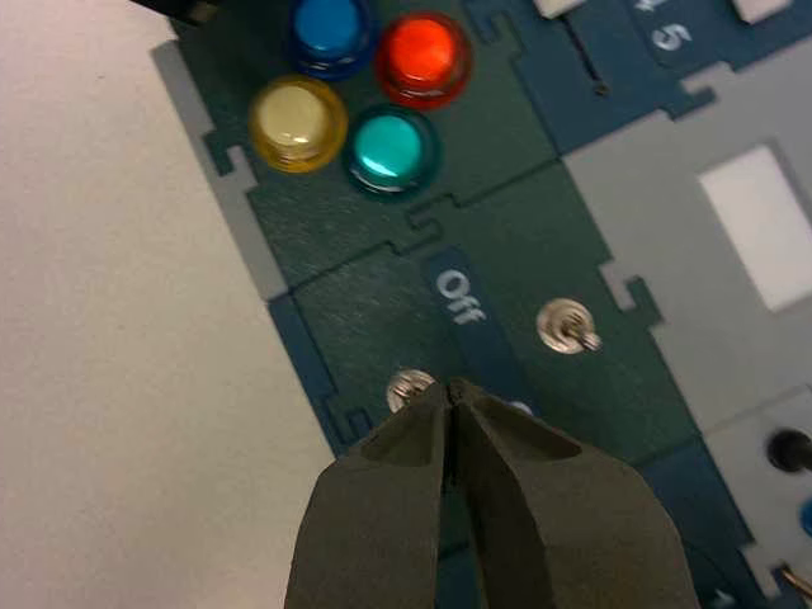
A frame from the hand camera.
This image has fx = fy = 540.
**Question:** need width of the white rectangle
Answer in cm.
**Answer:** The white rectangle: about 2.5 cm.

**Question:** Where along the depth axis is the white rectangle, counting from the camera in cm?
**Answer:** 17.2 cm or so.

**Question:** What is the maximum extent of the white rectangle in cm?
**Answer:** I'd guess 5.0 cm.

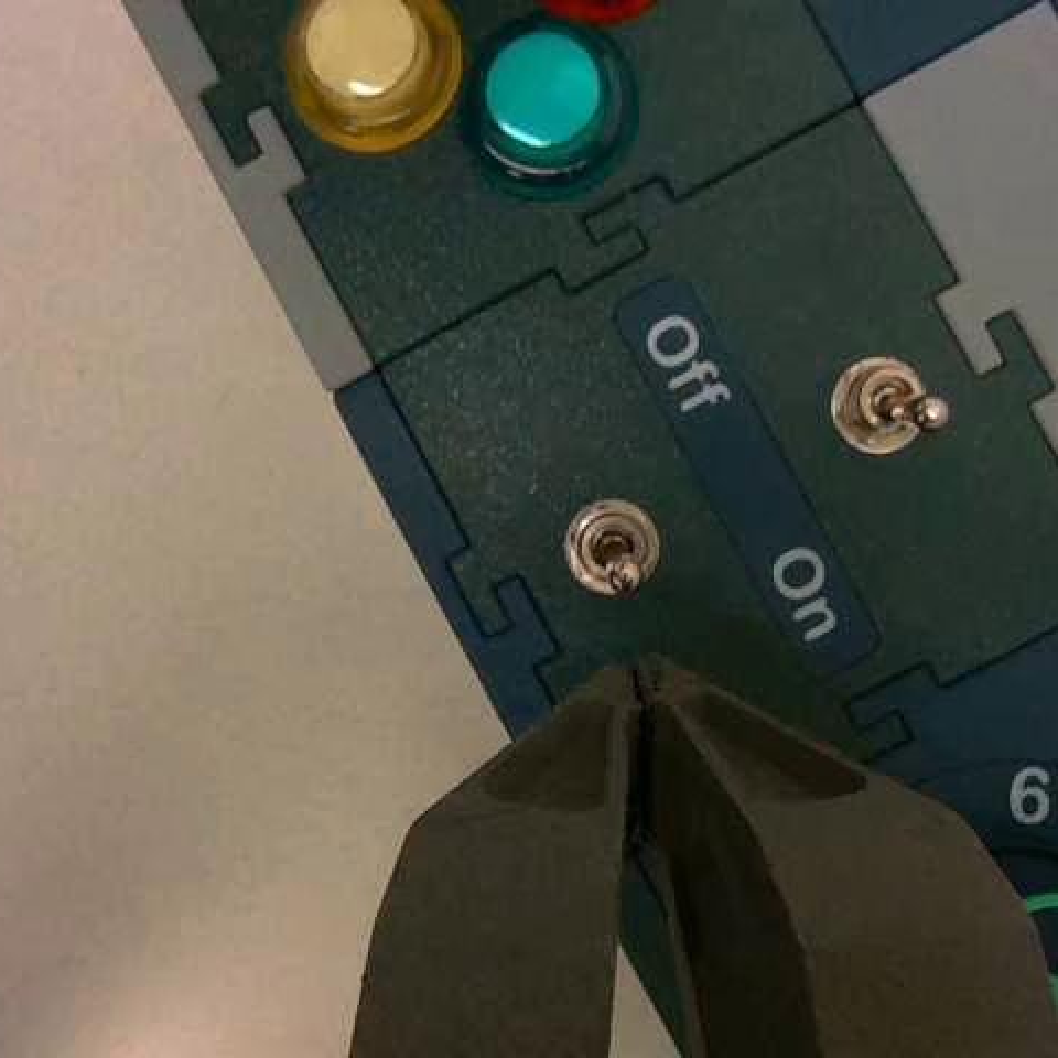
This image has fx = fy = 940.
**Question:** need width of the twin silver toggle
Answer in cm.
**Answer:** The twin silver toggle: about 1.6 cm.

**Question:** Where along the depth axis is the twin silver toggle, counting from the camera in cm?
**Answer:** 16.3 cm or so.

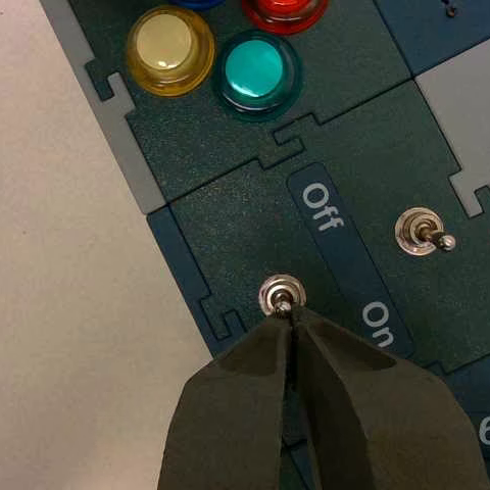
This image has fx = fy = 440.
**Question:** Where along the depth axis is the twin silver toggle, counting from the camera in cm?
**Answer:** 14.8 cm or so.

